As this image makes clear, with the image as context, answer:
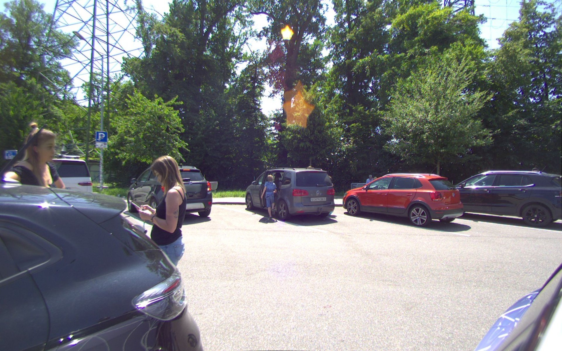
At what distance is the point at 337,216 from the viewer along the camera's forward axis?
9722 mm

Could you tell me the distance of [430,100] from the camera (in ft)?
58.7

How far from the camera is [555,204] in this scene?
8.09 meters

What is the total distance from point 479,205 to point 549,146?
16960 mm

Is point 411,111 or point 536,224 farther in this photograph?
point 411,111

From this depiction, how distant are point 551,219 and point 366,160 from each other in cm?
1641

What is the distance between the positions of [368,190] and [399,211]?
133 centimetres

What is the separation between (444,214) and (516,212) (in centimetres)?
282

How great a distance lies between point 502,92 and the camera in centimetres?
2075

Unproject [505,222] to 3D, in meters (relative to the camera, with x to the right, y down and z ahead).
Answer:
(6.96, 1.48, 8.86)

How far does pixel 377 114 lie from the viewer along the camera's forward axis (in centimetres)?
2521

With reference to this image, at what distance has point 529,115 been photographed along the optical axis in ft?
65.0

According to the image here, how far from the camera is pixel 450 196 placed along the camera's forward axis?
810 centimetres

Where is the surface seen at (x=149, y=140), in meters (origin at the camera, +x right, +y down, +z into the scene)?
(-7.96, -1.89, 18.12)

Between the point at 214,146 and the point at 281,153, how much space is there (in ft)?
19.6

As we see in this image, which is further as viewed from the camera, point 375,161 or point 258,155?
point 258,155

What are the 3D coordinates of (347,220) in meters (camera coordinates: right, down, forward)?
(2.22, 1.46, 9.17)

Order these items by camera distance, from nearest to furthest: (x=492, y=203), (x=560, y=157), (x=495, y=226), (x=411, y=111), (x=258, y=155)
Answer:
1. (x=495, y=226)
2. (x=492, y=203)
3. (x=411, y=111)
4. (x=560, y=157)
5. (x=258, y=155)

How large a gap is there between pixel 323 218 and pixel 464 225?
13.1 feet

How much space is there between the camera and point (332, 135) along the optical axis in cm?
1812

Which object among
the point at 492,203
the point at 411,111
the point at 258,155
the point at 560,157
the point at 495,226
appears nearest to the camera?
the point at 495,226

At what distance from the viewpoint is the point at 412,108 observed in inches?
706

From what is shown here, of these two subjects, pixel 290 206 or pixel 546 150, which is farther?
pixel 546 150
